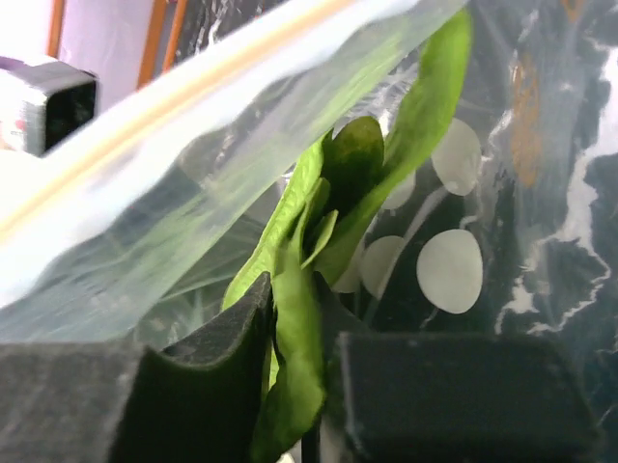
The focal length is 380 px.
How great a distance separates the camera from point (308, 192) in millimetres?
134

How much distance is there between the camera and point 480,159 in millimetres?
150

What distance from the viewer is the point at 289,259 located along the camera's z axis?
12.5 cm

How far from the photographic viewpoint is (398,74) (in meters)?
0.193

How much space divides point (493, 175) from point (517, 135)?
1.6 centimetres

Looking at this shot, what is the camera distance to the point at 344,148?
14.3 cm

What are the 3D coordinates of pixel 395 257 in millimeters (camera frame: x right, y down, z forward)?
(41, 10, 180)

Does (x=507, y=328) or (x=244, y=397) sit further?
(x=507, y=328)

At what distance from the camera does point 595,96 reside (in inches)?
4.73

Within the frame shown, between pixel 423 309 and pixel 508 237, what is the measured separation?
0.047m

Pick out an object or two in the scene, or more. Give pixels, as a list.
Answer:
- zip strip (174,96)

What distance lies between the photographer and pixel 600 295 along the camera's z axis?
113 millimetres

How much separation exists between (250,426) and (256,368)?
0.042 feet

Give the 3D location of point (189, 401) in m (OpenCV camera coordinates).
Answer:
(-0.015, 0.021, 0.046)

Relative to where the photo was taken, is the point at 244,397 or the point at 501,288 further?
the point at 501,288

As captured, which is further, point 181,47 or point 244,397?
point 181,47

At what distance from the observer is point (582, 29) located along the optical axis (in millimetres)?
126

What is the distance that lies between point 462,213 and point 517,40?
0.226 ft
